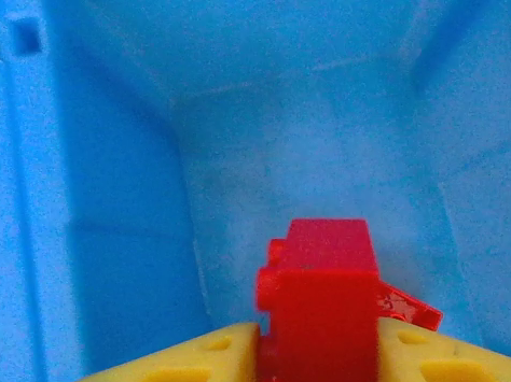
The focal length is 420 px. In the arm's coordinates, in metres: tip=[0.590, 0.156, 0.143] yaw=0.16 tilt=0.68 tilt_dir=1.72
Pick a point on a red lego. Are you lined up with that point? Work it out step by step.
Red lego: pixel (322, 293)
Spot straight below the gripper: (315, 340)
Error right in the image ≈ 0.002 m
Error up in the image ≈ 0.011 m
Image right, in the arm's axes = (cos(yaw), sin(yaw)) = (cos(0.16), sin(0.16)) = (0.987, 0.159)
Image up, in the arm's axes = (-sin(yaw), cos(yaw)) = (-0.159, 0.987)
Move = error right × image right + error up × image up = 0.002 × (0.987, 0.159) + 0.011 × (-0.159, 0.987) = (0.000, 0.011) m
Goal = tip + move = (0.590, 0.156) + (0.000, 0.011) = (0.590, 0.167) m
Distance to move = √(0.000² + 0.011²) = 0.011 m
Lined up (within 0.02 m)? 0.011 < 0.02, so yes
